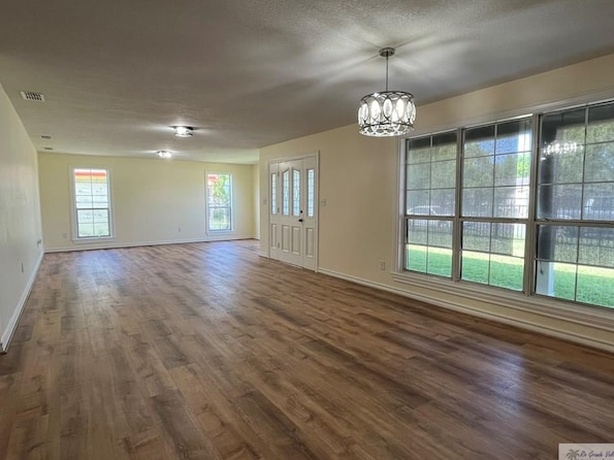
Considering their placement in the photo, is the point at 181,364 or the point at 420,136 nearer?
the point at 181,364

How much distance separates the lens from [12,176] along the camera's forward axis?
13.2ft

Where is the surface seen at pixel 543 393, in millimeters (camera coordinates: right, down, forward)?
(1533, 1062, 2319)

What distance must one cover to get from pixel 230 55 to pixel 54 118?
3.46 metres

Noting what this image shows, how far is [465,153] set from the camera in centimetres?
399

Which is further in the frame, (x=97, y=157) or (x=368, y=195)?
(x=97, y=157)

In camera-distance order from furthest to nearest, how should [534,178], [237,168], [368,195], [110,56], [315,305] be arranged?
1. [237,168]
2. [368,195]
3. [315,305]
4. [534,178]
5. [110,56]

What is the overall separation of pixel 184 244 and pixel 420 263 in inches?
267

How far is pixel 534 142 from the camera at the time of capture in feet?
11.1

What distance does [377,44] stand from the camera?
8.71ft

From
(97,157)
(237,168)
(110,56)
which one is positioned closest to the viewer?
(110,56)

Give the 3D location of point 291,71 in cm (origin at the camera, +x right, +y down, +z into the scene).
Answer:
(-14, -140, 316)

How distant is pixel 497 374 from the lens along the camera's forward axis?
2.56 metres

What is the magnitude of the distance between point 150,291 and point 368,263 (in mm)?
3046

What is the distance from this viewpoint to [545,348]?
3.04 m

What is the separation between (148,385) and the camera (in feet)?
7.87

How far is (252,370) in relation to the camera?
2.60 metres

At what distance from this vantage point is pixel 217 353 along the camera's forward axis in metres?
2.90

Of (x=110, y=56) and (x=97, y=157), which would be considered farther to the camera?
(x=97, y=157)

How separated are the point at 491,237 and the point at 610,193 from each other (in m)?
1.07

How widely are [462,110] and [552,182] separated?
119cm

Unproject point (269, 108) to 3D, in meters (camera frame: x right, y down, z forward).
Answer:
(-0.46, -1.49, 4.39)

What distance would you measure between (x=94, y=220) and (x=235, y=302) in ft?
20.5
